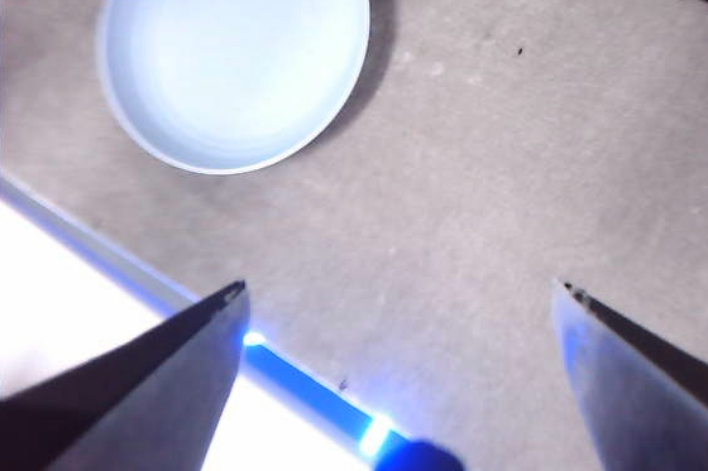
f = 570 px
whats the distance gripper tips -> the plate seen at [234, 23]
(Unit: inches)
I estimate 13.3 inches.
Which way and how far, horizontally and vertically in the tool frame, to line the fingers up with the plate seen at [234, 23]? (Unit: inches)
Go 5.0 inches to the left and 1.3 inches up.
